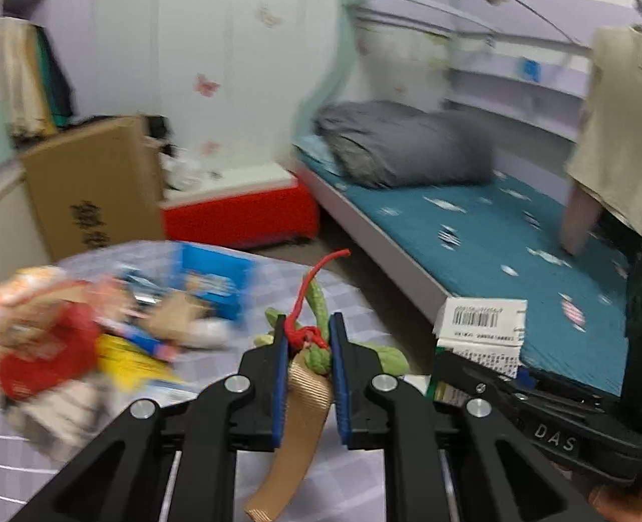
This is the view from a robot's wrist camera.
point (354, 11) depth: 137 cm
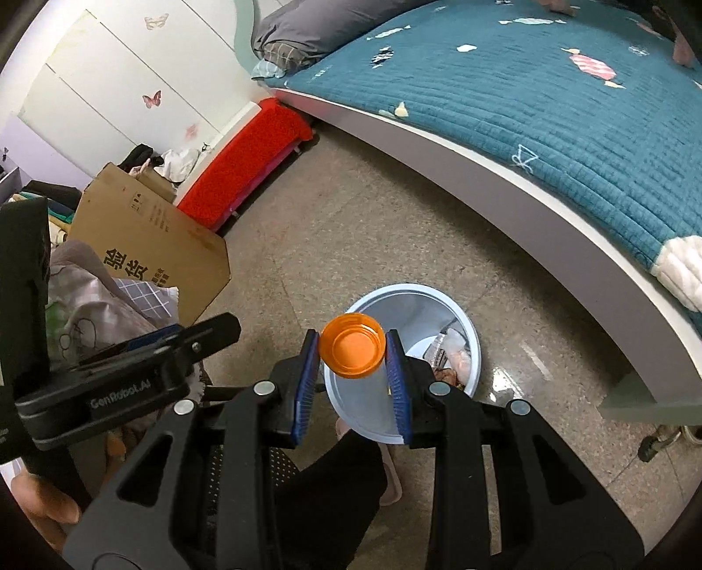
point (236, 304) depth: 109 cm
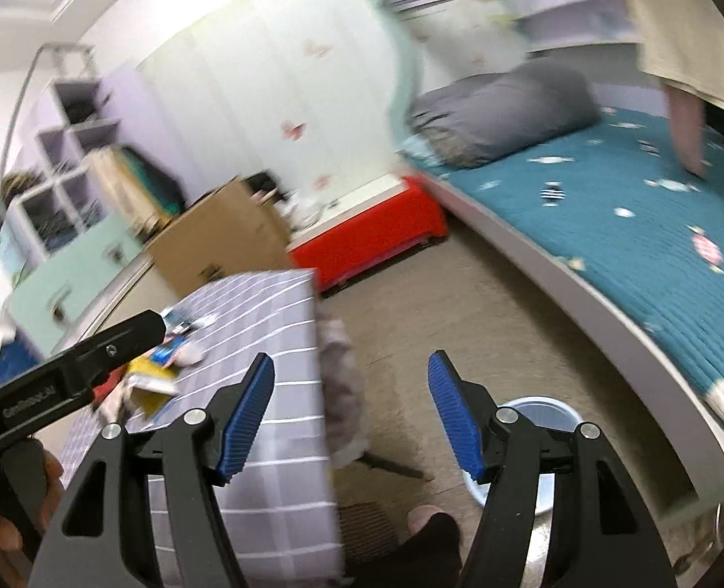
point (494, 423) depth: 8 cm
